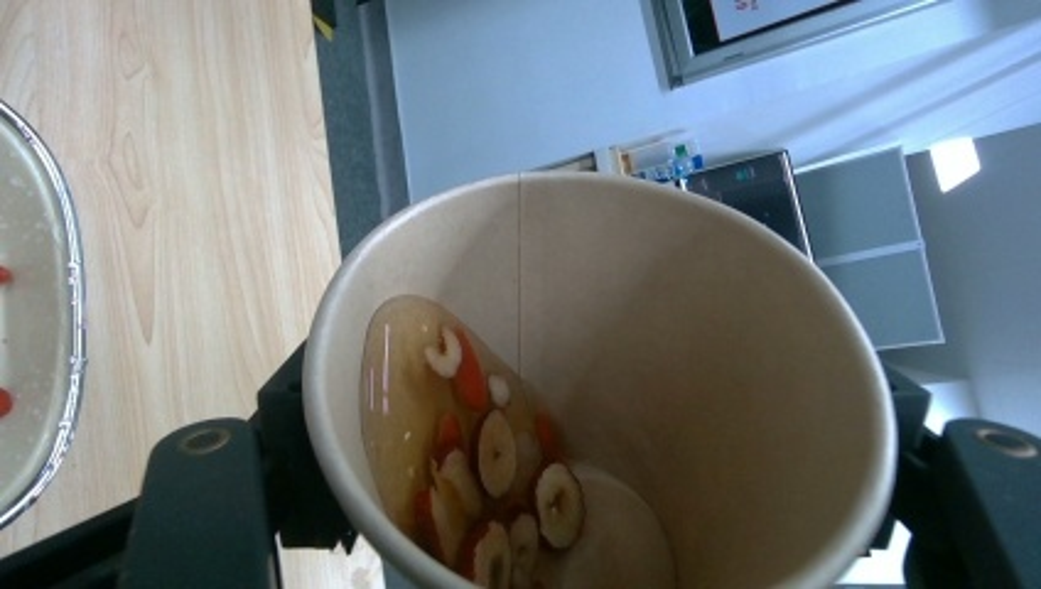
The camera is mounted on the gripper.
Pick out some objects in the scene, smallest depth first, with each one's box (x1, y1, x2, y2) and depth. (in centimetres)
1. silver-rimmed plate: [0, 101, 86, 528]; 16.8 cm
2. gray cabinet: [795, 150, 943, 348]; 182.8 cm

